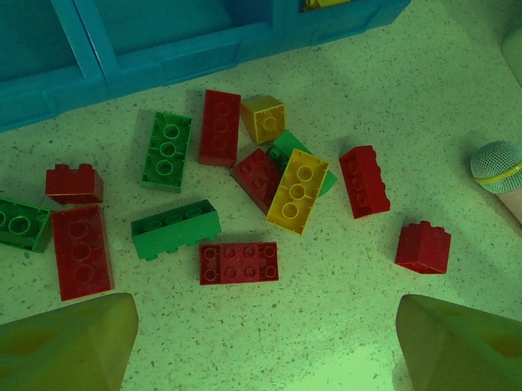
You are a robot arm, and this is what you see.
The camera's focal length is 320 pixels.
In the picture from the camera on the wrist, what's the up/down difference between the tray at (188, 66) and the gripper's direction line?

up 4.9 cm

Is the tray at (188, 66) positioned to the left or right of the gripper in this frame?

left

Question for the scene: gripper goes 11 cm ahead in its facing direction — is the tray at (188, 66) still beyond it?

yes

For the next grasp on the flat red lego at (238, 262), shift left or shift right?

left

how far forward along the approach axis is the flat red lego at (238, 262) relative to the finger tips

about 13.3 cm

